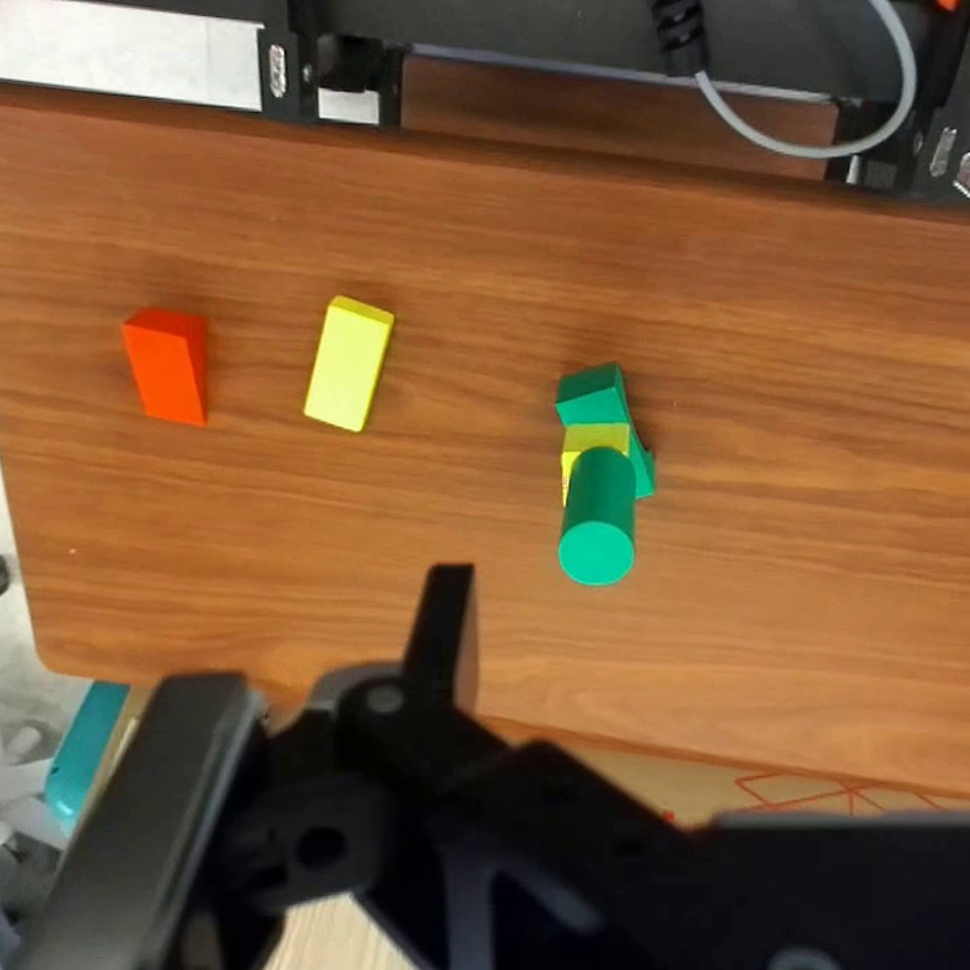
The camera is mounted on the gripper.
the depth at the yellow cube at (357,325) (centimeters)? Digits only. 45.7
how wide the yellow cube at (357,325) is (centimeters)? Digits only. 3.1
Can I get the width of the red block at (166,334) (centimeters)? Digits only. 3.5
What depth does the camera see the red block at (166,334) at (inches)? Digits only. 18.0
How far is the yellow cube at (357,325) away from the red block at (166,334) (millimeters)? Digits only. 89
